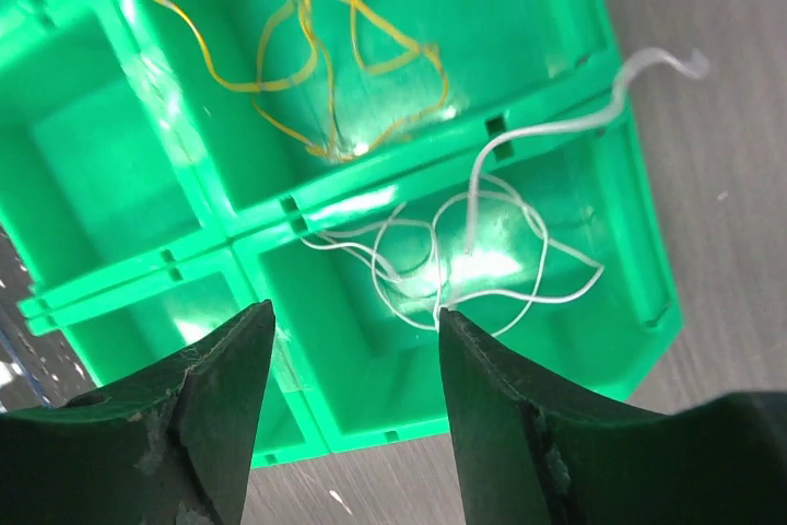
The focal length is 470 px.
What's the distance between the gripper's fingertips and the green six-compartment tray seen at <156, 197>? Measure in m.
About 0.210m.

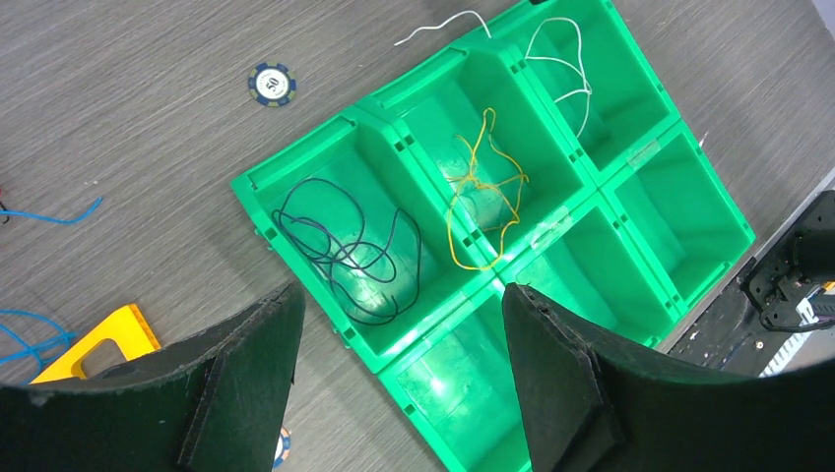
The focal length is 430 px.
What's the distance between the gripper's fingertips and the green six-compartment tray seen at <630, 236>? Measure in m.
About 0.288m.

